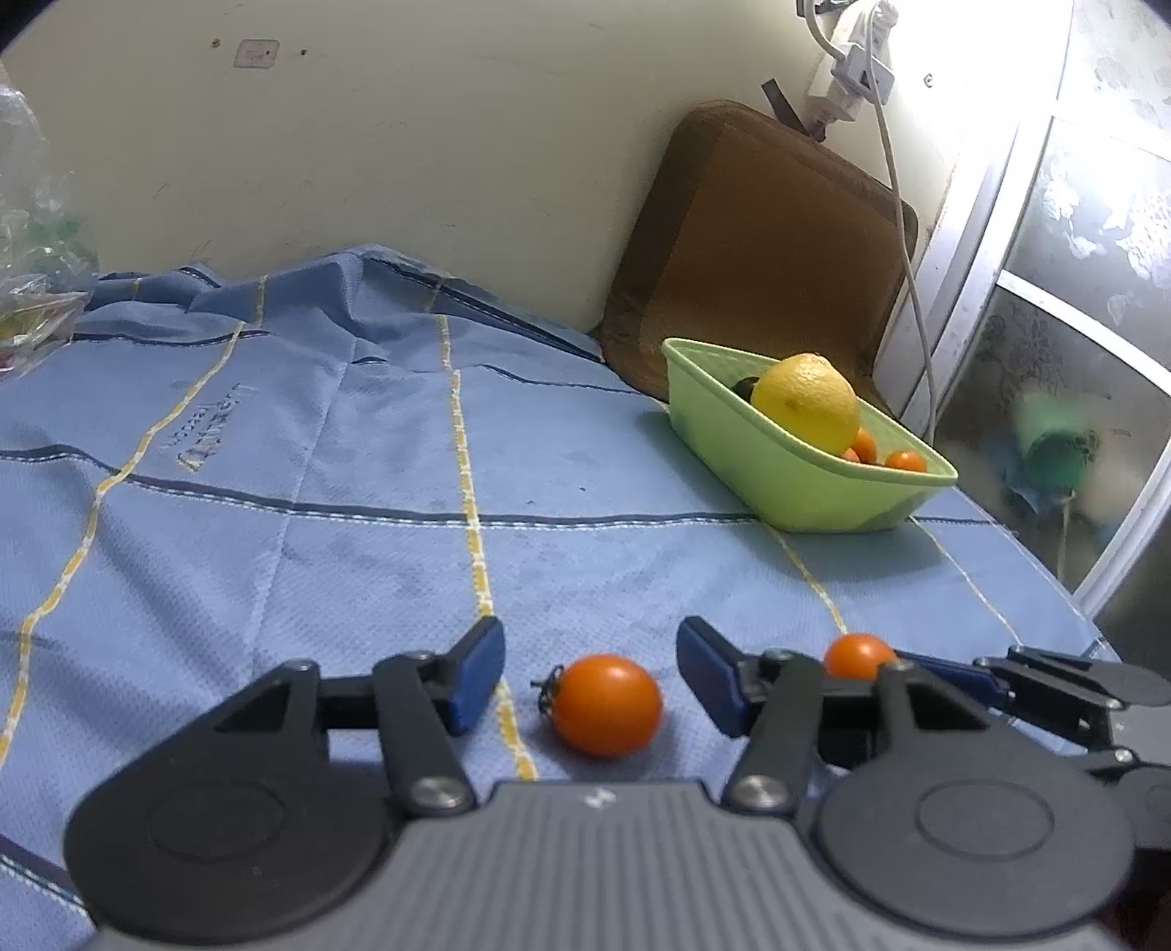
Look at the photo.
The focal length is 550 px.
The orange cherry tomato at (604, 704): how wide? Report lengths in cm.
approximately 3.0 cm
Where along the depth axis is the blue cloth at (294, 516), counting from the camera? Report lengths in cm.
approximately 18.5 cm
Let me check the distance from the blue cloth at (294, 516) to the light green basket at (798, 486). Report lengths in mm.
approximately 229 mm
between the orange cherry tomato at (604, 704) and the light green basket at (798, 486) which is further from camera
the light green basket
